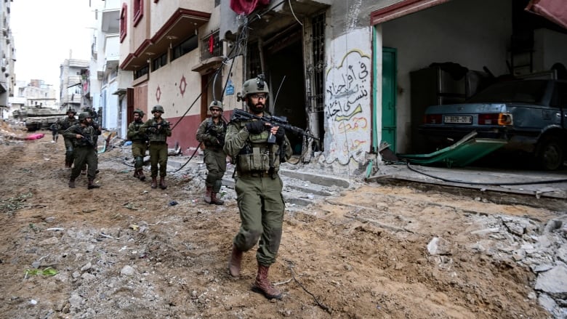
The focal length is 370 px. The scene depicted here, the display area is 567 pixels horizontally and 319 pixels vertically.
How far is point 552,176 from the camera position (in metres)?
5.19

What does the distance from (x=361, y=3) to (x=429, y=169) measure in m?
3.06

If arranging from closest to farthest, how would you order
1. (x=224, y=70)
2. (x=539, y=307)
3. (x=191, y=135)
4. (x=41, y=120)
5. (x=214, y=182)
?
1. (x=539, y=307)
2. (x=214, y=182)
3. (x=224, y=70)
4. (x=191, y=135)
5. (x=41, y=120)

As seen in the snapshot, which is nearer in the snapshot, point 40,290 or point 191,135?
point 40,290

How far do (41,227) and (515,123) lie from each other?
22.4ft

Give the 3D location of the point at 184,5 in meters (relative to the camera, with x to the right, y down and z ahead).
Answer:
(-2.93, -4.54, 10.84)

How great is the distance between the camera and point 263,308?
2.73m

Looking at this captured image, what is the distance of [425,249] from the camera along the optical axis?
350 cm

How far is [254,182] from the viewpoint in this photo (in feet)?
10.0

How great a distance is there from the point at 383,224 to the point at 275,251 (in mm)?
1645

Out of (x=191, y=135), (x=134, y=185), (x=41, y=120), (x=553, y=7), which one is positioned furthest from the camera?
(x=41, y=120)

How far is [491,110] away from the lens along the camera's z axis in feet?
18.3

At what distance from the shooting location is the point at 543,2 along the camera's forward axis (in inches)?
148

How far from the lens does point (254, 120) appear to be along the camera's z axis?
10.3 feet

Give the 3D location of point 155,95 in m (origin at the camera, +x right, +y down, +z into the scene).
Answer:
(-5.68, -2.85, 16.36)

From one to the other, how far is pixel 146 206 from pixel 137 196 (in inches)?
33.2

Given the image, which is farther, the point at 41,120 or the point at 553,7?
the point at 41,120

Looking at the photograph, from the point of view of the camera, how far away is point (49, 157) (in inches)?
523

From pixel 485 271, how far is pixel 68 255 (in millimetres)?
3917

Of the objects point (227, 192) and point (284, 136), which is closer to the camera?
point (284, 136)

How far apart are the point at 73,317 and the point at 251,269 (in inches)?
58.3

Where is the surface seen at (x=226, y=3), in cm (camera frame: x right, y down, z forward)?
(-145, -396, 932)

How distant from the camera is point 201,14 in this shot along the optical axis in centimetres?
1112
